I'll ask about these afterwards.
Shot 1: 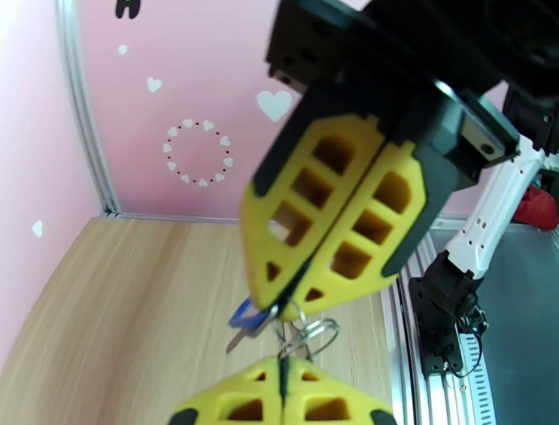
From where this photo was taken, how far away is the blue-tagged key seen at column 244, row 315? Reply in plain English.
Looking through the camera, the blue-tagged key seen at column 244, row 315 is about 0.107 meters away.
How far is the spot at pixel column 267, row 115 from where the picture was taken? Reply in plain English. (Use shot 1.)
The depth of the spot at pixel column 267, row 115 is 0.619 meters.
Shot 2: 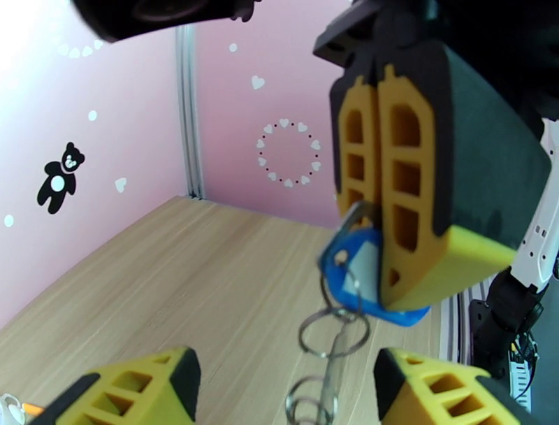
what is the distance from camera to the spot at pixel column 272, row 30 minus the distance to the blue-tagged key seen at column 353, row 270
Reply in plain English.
Taking the blue-tagged key seen at column 353, row 270 as the reference, the spot at pixel column 272, row 30 is farther away by 0.494 meters.
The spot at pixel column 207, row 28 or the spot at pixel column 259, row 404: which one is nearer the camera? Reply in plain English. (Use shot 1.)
Of the spot at pixel column 207, row 28 and the spot at pixel column 259, row 404, the shallower in depth is the spot at pixel column 259, row 404.
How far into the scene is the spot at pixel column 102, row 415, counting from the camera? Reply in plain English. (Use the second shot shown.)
The spot at pixel column 102, row 415 lies at roughly 0.044 meters from the camera.
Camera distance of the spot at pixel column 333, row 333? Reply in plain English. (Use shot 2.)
The camera depth at the spot at pixel column 333, row 333 is 0.389 meters.
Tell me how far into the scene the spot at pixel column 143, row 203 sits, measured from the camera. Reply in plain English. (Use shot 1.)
The camera sees the spot at pixel column 143, row 203 at a depth of 0.783 meters.
